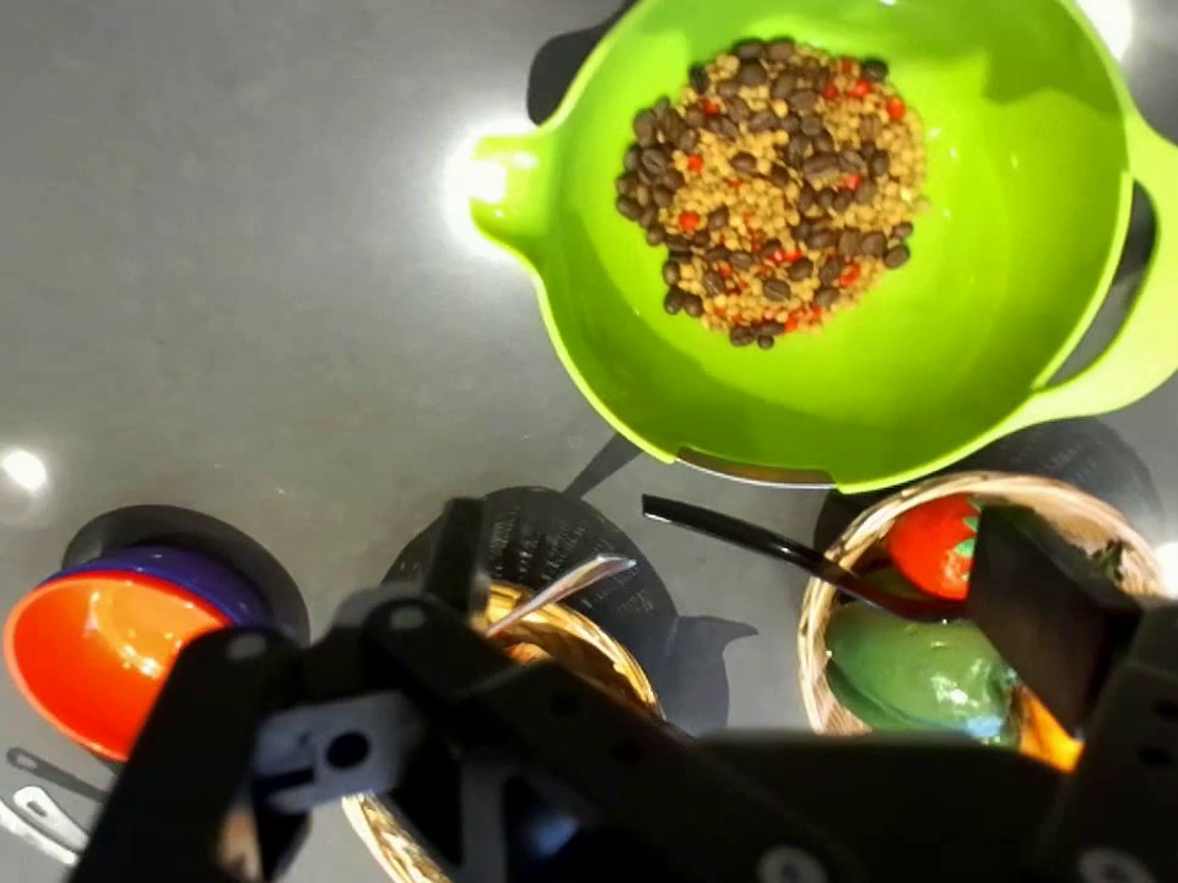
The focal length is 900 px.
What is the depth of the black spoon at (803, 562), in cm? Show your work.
True span ≈ 13.7 cm
Opposite edges: (642, 501), (954, 619)
Apparent span = √((954 − 642)² + (619 − 501)²) = 334 px
Depth = focal length × true span ÷ apparent span = 900 × 13.7 ÷ 334 = 36.9 cm
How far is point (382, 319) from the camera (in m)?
0.418
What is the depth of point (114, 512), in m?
0.488
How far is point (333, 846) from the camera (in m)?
0.589
